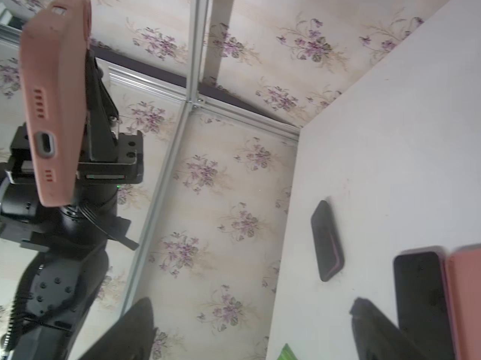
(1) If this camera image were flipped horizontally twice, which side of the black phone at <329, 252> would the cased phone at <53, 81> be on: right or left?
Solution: left
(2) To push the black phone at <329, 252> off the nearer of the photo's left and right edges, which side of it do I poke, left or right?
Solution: left
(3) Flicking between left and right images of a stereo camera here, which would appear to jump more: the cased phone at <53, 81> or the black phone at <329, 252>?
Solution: the cased phone
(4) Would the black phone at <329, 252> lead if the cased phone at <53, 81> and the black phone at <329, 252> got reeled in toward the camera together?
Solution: no
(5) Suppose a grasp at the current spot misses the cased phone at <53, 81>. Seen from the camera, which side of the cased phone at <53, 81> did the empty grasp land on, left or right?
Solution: right
